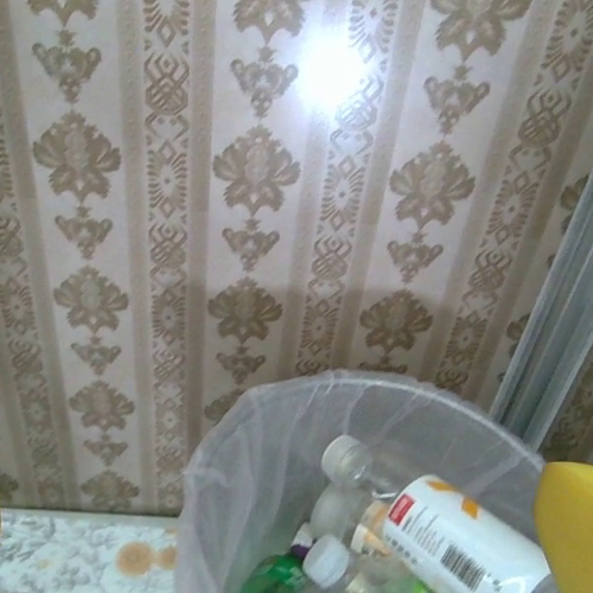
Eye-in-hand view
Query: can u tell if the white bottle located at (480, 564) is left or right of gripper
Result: right
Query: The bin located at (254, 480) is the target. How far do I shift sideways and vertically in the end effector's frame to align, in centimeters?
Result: left: 0.4 / down: 23.1
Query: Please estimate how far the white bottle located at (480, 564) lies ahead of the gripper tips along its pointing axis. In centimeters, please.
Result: 16.5
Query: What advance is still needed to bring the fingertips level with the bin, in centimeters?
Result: 23.6
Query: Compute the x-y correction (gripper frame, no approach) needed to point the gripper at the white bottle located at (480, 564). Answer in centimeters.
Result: right: 14.1 / down: 23.4
